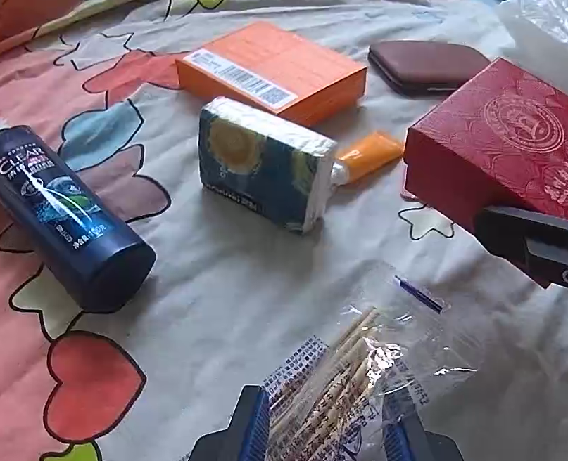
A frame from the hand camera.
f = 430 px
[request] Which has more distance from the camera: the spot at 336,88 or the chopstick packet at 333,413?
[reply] the spot at 336,88
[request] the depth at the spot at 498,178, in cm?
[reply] about 12.2 centimetres
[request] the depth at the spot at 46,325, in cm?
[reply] about 17.1 centimetres
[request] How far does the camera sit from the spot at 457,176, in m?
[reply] about 0.135 metres
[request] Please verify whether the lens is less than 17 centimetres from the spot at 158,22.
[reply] no
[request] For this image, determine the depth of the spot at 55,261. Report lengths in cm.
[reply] about 16.4 centimetres
